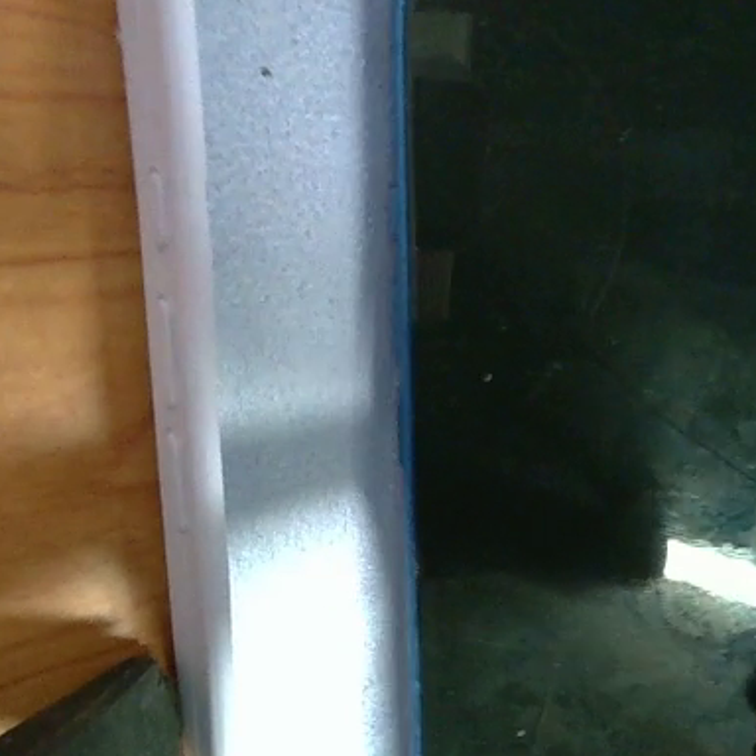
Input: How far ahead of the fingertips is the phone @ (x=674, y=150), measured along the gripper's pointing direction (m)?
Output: 0.019 meters in the pointing direction.
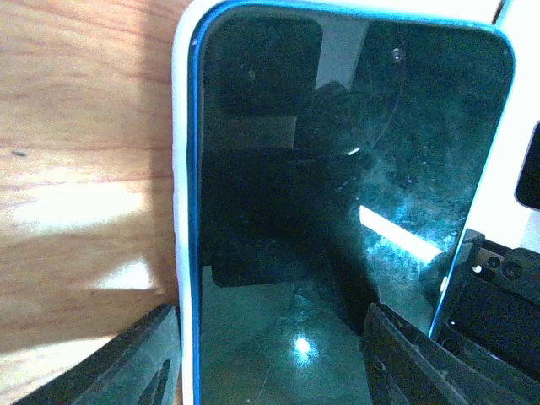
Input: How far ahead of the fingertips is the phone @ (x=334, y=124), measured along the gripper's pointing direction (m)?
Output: 0.011 meters in the pointing direction.
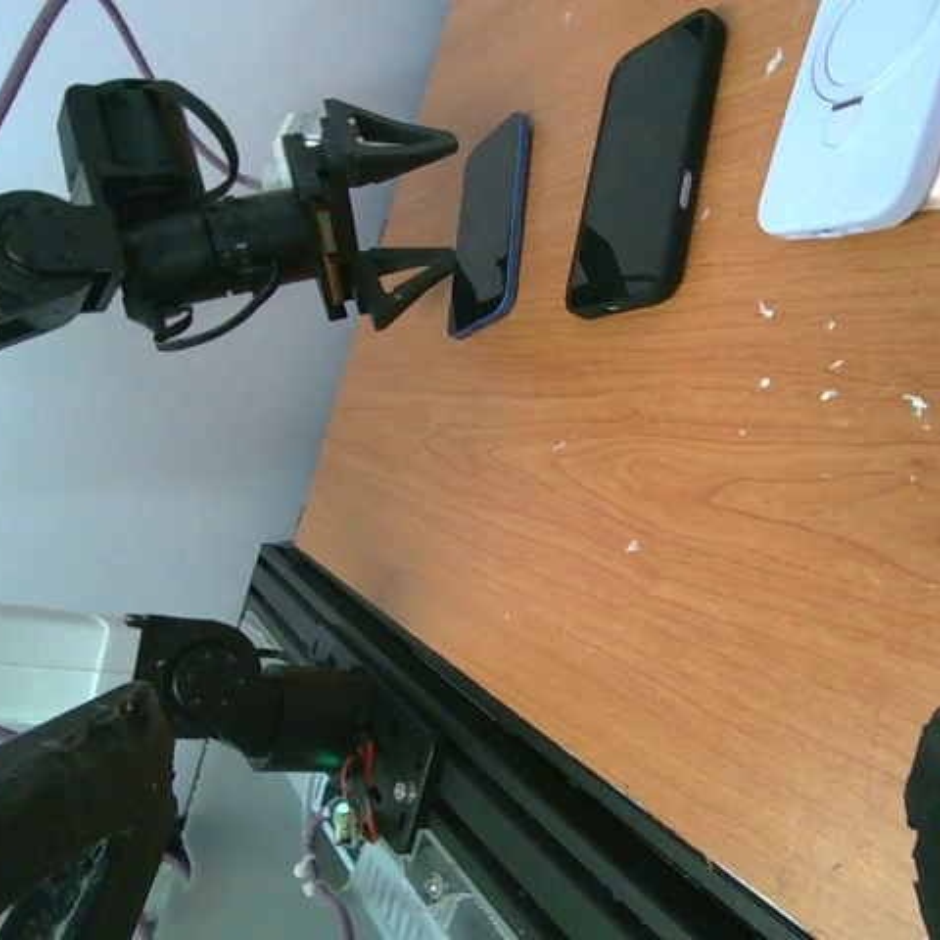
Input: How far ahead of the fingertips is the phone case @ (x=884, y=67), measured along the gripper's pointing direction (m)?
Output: 0.233 meters in the pointing direction.
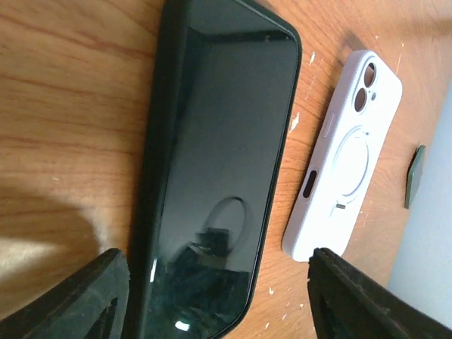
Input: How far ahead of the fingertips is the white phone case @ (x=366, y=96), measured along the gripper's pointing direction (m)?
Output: 0.130 meters in the pointing direction.
